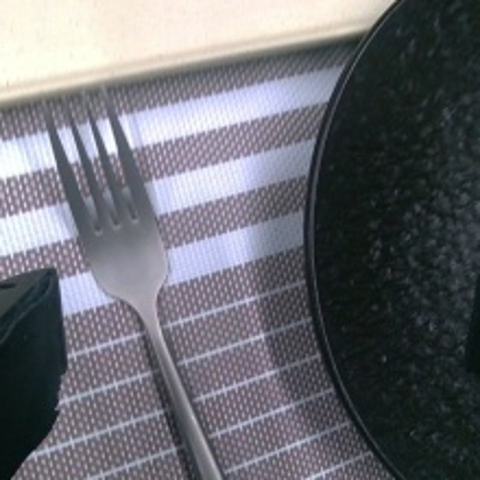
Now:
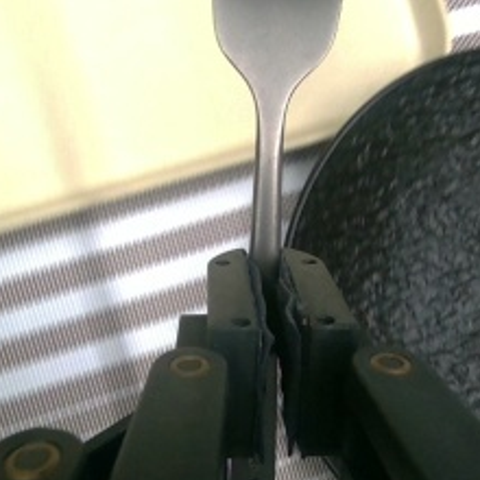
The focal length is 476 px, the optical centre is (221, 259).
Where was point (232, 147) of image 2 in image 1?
[246, 37]
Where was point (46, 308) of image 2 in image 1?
out of view
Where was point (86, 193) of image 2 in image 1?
[58, 77]
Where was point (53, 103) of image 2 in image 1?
out of view
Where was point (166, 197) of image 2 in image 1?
[161, 97]
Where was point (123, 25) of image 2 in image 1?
out of view
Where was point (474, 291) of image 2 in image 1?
out of view
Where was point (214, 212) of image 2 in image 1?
[221, 121]
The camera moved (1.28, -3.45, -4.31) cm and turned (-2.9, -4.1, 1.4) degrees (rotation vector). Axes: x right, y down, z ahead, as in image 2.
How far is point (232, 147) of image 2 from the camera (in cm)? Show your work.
In image 1: (246, 37)
Lens distortion: small
Corrected for the turn = (246, 37) rotated by (2.9, 4.1, -1.4) degrees = (276, 4)
Shift in y = 4 - 147 = -143 px
Pixels from centre = 4 - 259 = -255 px
Depth = (focal length × move down - pixels from centre × move ahead) / shift = (476 × (-3.45) - (-255) × (-4.31)) / (-143) = (-1642.2 - 1099.05) / (-143) = -2741.25 / (-143) = 19.2 cm
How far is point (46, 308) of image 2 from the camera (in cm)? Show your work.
In image 1: out of view, so can't triangulate
Estimated depth ≈ 18.9 cm
